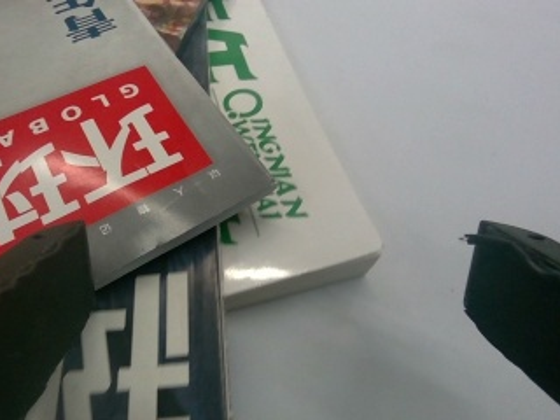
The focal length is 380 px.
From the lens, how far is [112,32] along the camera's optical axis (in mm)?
128

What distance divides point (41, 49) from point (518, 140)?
0.19m

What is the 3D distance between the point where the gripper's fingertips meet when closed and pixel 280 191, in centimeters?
1.9

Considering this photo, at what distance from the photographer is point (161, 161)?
0.10 m

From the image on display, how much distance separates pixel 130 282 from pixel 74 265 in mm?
31

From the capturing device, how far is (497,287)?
0.08 metres

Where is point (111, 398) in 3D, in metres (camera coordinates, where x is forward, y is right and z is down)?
(0.086, -0.040, 0.044)

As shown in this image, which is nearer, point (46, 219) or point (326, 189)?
point (46, 219)

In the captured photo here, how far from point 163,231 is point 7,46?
0.300ft

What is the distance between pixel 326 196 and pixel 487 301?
0.06 m

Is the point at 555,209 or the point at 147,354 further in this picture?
the point at 555,209

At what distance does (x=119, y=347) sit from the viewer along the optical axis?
92 millimetres

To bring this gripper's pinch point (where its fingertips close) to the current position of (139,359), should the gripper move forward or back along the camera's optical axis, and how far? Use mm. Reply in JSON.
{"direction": "back", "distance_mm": 22}

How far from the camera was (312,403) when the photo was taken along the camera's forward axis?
0.11 meters

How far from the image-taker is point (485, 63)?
195 mm

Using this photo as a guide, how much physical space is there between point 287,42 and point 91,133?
127 mm

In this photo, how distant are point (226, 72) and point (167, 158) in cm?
7.2

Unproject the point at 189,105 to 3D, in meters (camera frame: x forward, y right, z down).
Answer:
(0.107, -0.026, -0.030)

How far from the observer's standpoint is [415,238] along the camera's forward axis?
14.5 cm

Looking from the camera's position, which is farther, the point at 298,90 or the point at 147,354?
the point at 298,90

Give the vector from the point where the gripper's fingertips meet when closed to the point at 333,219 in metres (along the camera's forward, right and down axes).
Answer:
(0.009, 0.018, -0.003)

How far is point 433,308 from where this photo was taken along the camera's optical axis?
0.432 ft

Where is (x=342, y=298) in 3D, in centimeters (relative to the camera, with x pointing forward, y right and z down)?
(13.1, 2.1, 3.0)

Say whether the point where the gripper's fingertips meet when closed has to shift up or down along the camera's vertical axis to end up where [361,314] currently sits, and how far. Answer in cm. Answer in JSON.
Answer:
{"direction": "down", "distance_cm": 2.8}

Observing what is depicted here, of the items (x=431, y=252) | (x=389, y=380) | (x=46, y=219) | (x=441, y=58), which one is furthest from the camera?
(x=441, y=58)

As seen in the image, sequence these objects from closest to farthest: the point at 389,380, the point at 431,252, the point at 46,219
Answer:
1. the point at 46,219
2. the point at 389,380
3. the point at 431,252

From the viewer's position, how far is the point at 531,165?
16.5 centimetres
